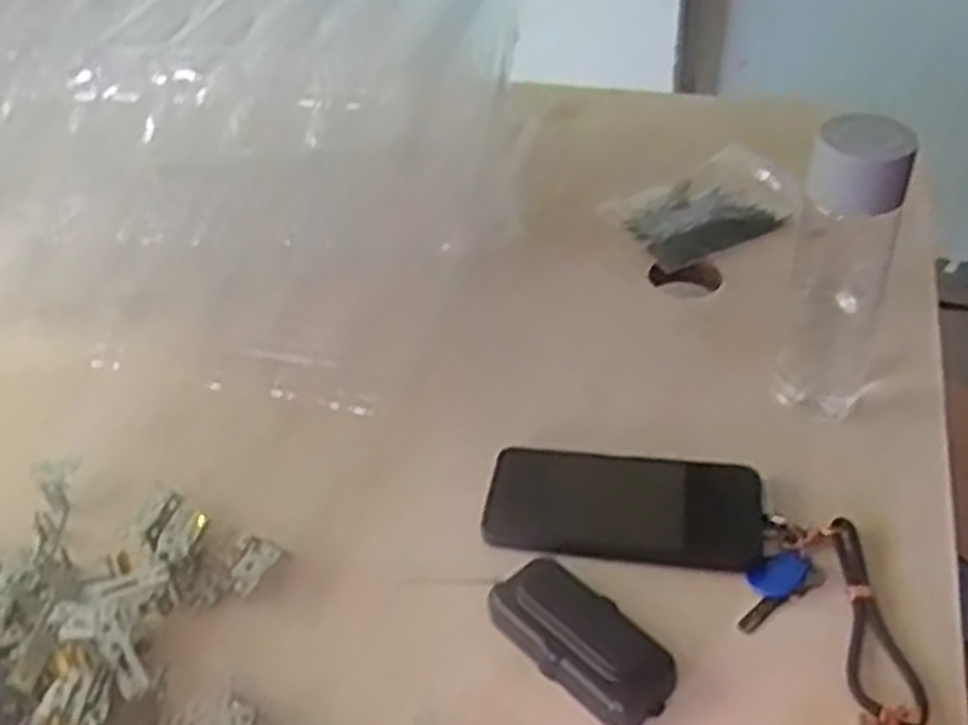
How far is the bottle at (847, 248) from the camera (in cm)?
60.6
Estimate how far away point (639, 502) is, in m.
0.594
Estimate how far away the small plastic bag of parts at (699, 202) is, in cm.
86.4
